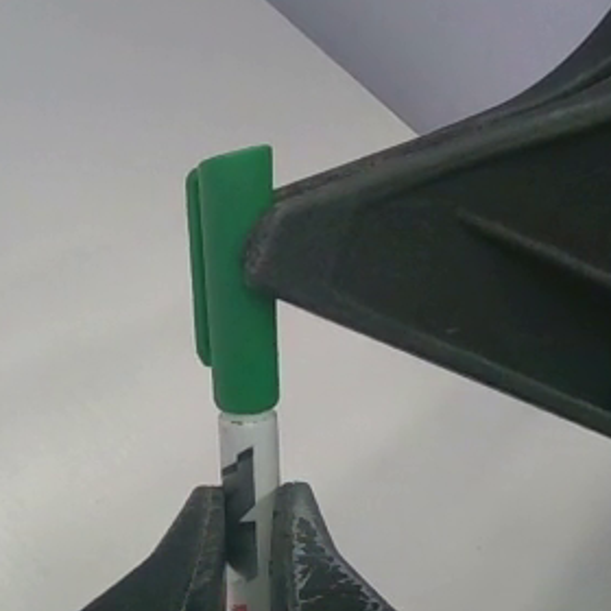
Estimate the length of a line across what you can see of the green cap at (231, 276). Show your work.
Physical size: about 3.9 cm
Edge pixels: (228, 154), (236, 414)
Size in pixels = sqrt((236 - 228)^2 + (414 - 154)^2) = 260 px
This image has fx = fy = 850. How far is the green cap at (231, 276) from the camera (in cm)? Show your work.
Distance = focal length * physical size / size in pixels = 850 * 3.9 / 260 = 12.8 cm
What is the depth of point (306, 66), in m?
0.67
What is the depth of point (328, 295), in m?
0.13
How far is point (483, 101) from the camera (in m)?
0.68
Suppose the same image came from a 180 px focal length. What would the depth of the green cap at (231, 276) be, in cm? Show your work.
Distance = focal length * physical size / size in pixels = 180 * 3.9 / 260 = 2.7 cm
